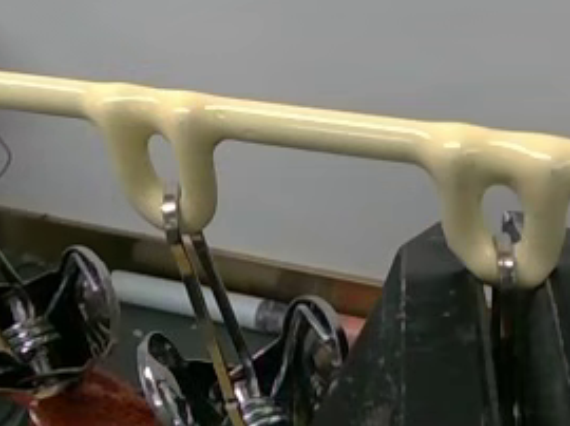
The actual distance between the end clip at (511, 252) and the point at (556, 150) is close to 11 mm.
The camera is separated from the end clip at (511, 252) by 79 mm.
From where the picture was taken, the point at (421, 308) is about 76 mm away.
